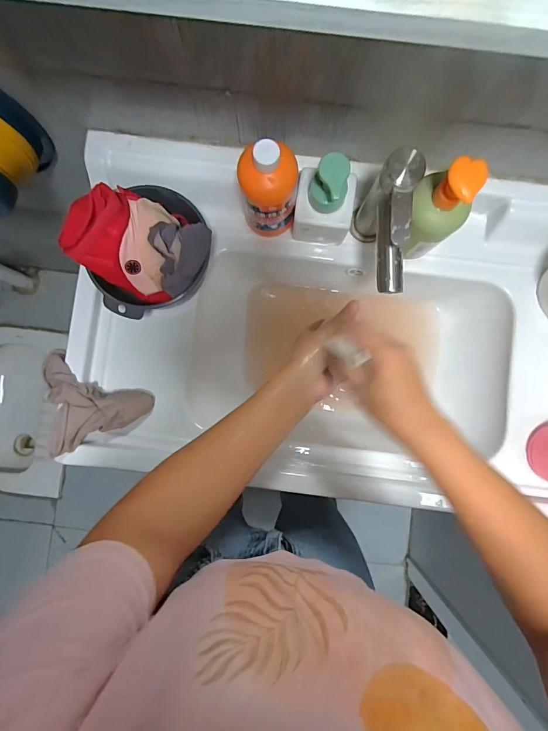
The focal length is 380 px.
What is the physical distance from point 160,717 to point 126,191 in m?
0.514

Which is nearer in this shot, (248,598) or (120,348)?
(248,598)

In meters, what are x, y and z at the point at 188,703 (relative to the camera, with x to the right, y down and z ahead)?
(-0.038, 0.149, 0.167)

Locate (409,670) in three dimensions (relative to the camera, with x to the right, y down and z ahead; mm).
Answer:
(73, 165, 206)

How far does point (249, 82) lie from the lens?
41.5 cm

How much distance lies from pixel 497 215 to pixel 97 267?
55.1cm

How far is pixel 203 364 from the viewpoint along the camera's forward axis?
0.589 meters

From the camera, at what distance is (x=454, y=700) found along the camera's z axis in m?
0.196

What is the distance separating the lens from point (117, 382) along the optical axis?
0.565 m

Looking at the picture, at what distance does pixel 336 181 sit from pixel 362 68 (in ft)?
0.365

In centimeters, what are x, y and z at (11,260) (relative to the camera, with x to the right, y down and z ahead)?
(-90.1, -35.9, 130.1)

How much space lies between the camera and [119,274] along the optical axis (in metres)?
0.497

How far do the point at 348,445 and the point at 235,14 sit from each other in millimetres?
476

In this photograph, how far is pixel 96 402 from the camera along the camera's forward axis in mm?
508

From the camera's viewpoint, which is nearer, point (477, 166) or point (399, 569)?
point (477, 166)

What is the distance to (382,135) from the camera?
45.9 centimetres

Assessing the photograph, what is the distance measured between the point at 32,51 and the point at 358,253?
468mm

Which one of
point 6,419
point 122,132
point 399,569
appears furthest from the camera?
point 6,419

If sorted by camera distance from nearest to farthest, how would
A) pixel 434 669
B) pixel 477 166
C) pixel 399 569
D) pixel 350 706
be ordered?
pixel 350 706
pixel 434 669
pixel 477 166
pixel 399 569

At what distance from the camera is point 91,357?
549 millimetres

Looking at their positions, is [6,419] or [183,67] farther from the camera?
[6,419]

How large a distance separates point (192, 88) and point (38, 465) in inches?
51.43

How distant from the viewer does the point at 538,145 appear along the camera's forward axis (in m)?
0.442
